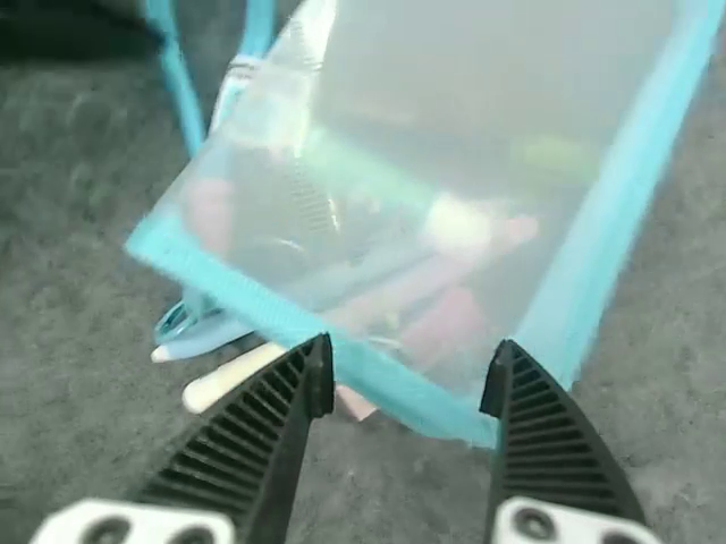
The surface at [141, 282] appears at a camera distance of 18 cm.
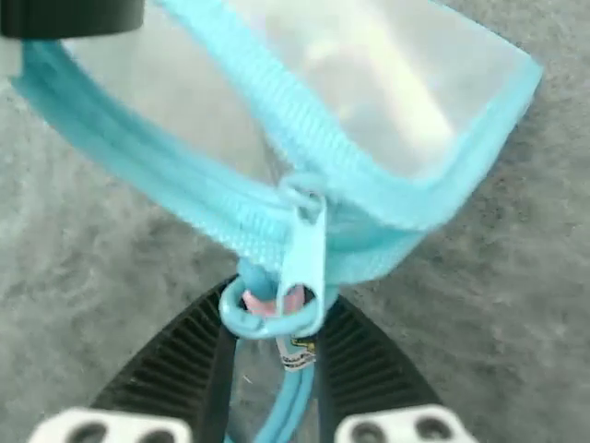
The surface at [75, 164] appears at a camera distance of 22 cm.
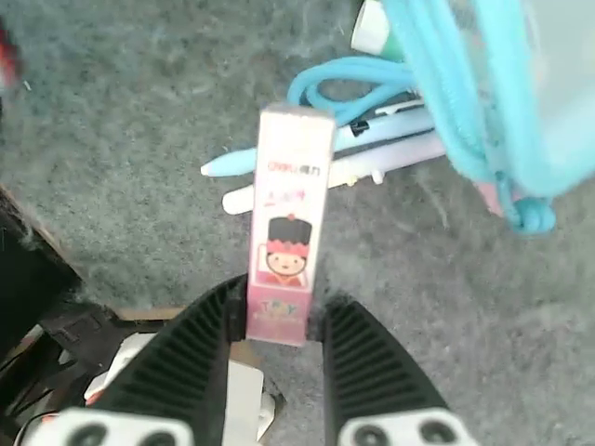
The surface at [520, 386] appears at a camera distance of 27 cm.
